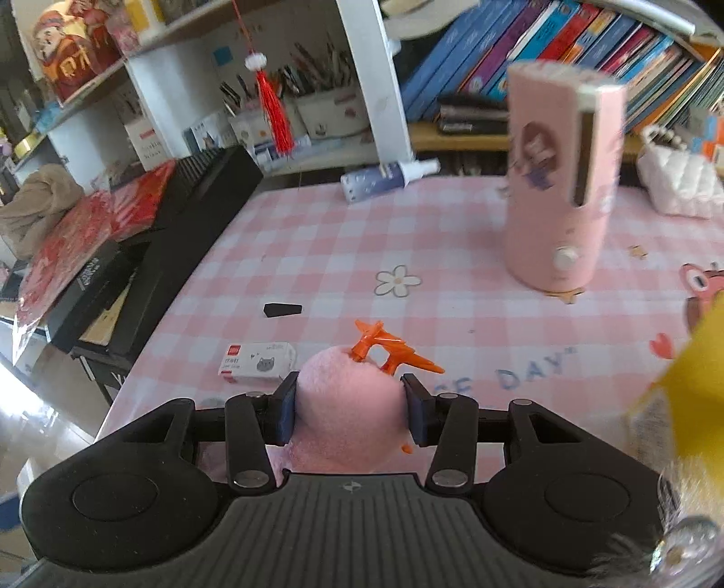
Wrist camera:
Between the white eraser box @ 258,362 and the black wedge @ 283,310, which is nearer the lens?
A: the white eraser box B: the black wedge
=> A
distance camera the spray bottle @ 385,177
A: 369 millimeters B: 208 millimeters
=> A
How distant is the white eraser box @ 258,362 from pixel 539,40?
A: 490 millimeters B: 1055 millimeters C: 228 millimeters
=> A
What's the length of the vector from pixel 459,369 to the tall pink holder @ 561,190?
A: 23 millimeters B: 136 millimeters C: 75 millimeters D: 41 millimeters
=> B
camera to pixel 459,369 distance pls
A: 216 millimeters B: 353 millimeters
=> A
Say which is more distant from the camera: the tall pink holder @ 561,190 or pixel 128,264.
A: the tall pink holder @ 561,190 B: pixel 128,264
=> B
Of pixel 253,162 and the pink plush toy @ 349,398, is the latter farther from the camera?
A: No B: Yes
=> A
